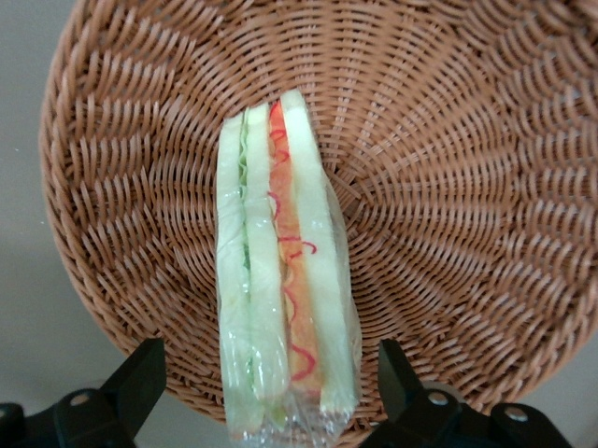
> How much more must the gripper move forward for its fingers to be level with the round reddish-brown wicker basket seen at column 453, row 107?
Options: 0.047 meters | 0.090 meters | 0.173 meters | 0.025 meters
0.047 meters
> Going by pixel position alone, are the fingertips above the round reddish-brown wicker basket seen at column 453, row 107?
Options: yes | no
no
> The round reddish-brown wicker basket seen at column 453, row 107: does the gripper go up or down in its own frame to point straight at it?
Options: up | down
up
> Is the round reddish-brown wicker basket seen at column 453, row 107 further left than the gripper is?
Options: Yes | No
No
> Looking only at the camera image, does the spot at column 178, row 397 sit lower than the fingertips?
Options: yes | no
yes
